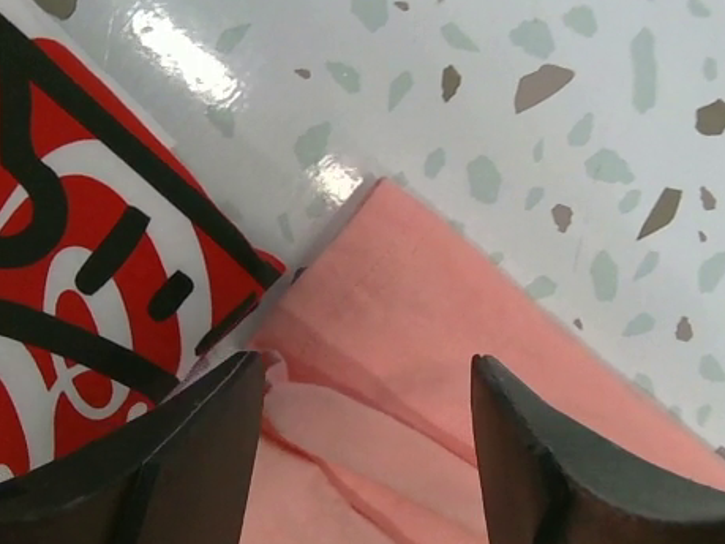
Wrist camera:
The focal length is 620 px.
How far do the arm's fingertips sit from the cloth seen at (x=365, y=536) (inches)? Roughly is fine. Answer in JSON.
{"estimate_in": 5}
